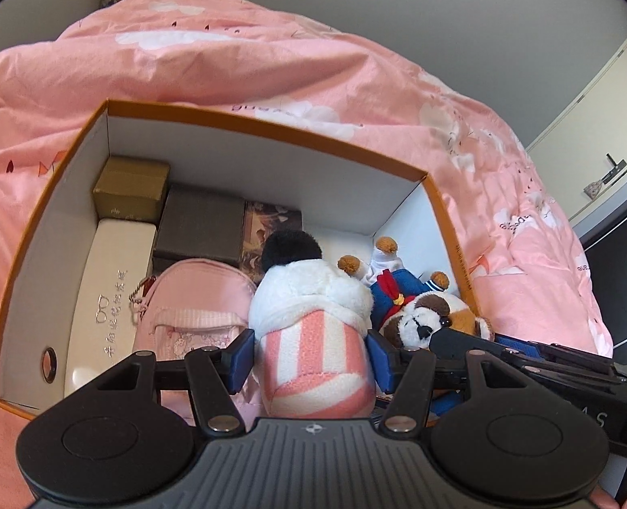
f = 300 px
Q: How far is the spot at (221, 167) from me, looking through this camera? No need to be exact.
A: 0.24 m.
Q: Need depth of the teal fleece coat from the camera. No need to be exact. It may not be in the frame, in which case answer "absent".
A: absent
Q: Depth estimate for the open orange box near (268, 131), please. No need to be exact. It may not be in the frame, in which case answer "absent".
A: 0.22 m.
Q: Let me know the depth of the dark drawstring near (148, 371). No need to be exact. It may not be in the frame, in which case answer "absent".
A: absent
